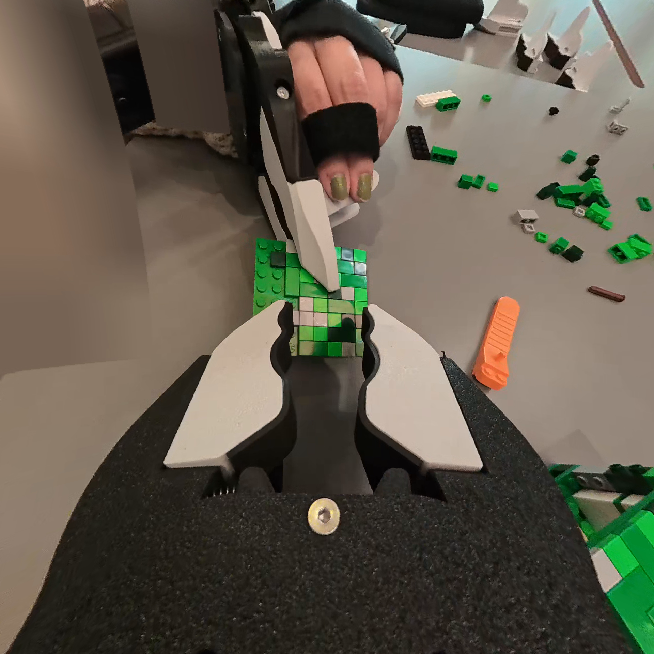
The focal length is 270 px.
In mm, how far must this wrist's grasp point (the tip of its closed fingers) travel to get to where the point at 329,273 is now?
19

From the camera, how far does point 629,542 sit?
86 millimetres

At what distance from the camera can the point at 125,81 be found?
0.14m

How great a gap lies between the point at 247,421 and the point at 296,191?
0.350 feet

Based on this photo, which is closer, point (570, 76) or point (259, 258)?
point (259, 258)

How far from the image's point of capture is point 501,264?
21.7 centimetres

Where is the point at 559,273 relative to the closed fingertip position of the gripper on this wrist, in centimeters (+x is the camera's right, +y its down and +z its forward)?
(18.5, -3.3, 7.6)

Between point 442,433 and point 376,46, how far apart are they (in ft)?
0.65

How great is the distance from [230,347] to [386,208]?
0.19 meters

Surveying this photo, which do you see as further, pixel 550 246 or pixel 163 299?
pixel 550 246

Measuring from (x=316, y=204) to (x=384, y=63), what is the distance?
0.326ft

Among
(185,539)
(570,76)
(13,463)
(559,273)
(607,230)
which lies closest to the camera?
(185,539)

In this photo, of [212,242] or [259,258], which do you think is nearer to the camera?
[259,258]

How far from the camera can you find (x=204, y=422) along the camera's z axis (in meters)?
0.07

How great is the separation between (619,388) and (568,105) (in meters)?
0.36

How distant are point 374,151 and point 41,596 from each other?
7.17 inches

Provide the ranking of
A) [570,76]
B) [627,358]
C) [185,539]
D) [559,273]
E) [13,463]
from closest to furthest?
1. [185,539]
2. [13,463]
3. [627,358]
4. [559,273]
5. [570,76]

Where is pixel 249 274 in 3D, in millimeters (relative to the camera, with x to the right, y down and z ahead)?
(-54, -37, 191)

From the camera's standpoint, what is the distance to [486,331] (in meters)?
0.19

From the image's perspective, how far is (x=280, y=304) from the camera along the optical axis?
121 mm

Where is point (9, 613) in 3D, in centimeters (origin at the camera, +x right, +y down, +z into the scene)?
(-12.8, 11.6, 11.1)

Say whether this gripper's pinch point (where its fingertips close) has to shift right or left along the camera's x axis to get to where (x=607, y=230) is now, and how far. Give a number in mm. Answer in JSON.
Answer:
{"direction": "right", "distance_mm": 251}

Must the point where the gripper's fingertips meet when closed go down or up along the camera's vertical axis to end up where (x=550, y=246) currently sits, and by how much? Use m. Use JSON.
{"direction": "up", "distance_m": 0.057}

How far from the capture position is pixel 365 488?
14.2 cm

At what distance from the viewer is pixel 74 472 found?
13.3cm

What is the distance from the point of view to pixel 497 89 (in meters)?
0.34

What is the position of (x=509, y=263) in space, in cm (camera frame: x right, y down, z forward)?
(14.5, -5.0, 21.8)
